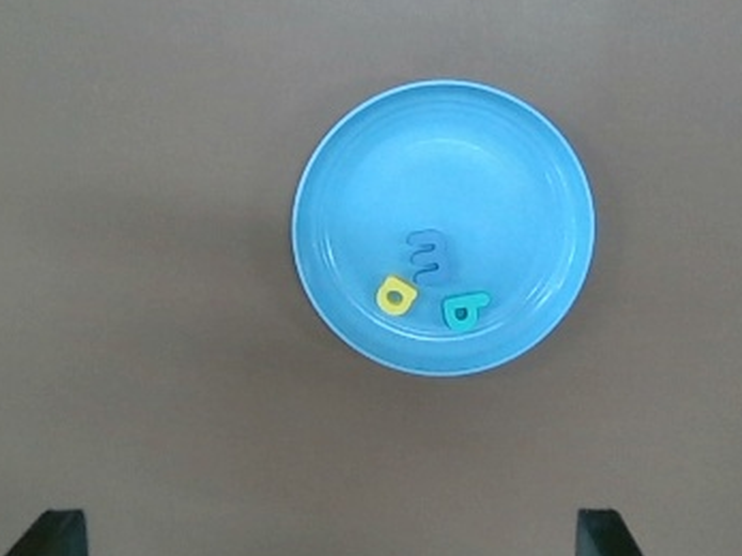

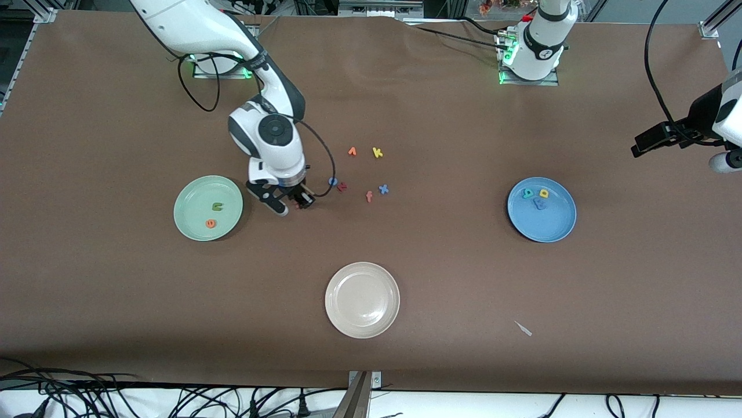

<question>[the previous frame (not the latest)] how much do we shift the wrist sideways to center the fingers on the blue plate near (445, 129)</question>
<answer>Right: 4.8 cm</answer>
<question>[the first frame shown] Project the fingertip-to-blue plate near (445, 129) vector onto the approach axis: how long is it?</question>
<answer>39.2 cm</answer>
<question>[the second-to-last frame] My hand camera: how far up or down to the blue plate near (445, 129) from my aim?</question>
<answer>Up: 8.4 cm</answer>
